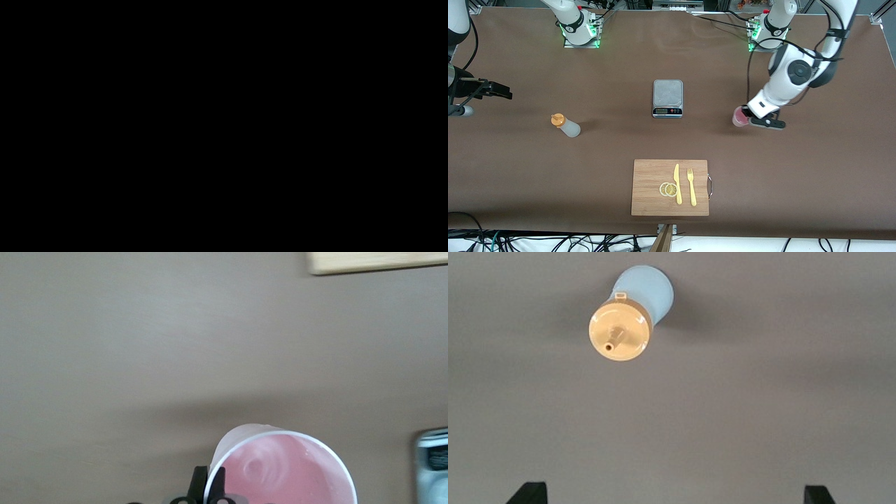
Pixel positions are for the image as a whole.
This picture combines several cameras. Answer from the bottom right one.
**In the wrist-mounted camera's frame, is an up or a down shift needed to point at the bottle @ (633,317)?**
up

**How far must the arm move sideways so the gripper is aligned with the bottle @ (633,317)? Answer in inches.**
left 2.0

